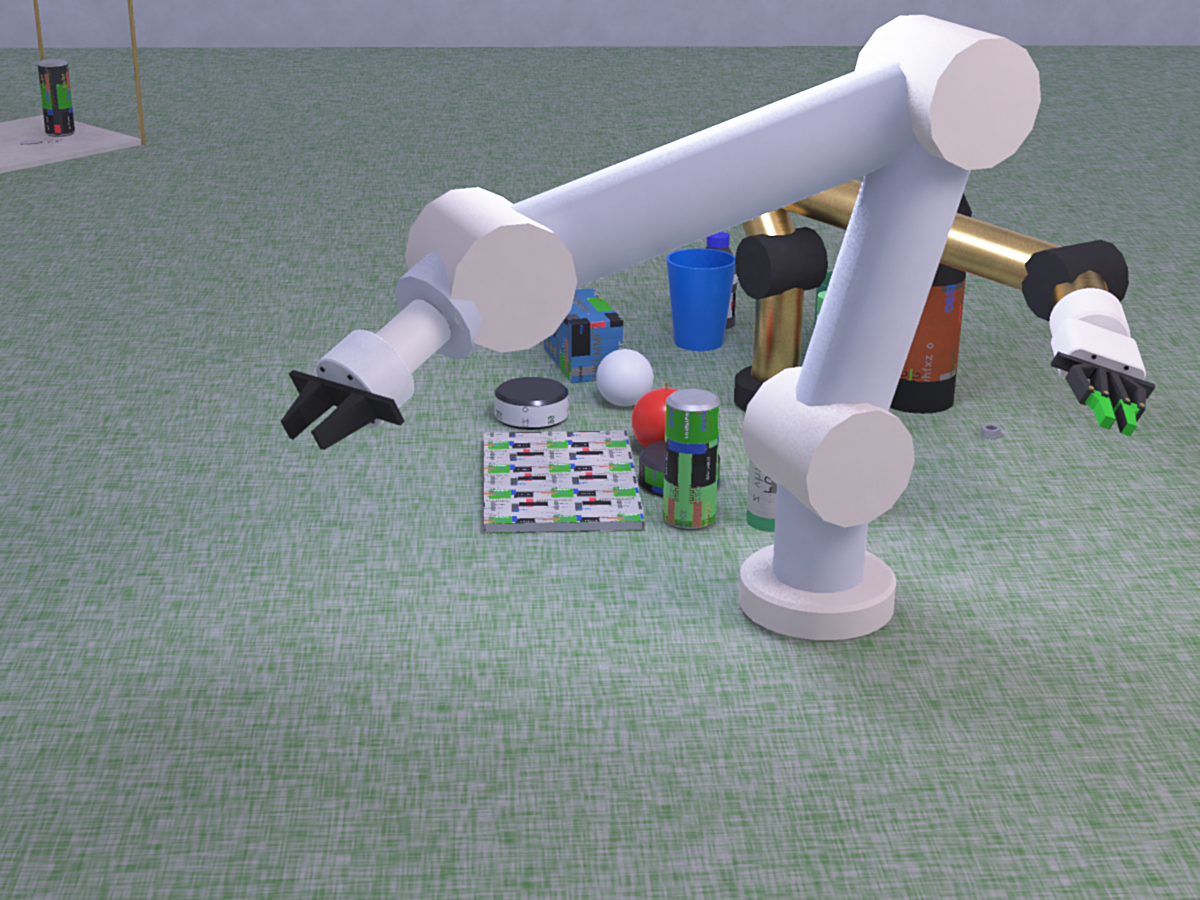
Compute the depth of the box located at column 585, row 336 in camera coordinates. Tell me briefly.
2.1 metres or so.

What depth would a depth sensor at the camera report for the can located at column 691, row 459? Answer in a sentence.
Its depth is about 1.7 metres.

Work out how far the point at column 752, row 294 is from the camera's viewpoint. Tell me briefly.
2.0 metres or so.

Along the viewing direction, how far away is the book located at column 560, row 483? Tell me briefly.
Roughly 1.8 metres from the viewpoint.

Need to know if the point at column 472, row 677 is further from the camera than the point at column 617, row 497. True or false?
false

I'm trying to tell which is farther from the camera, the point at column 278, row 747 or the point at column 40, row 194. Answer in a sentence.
The point at column 40, row 194 is further away.

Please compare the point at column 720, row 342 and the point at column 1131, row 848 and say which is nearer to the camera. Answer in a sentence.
The nearer one is the point at column 1131, row 848.

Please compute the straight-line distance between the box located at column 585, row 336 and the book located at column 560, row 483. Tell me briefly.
Roughly 0.3 metres.

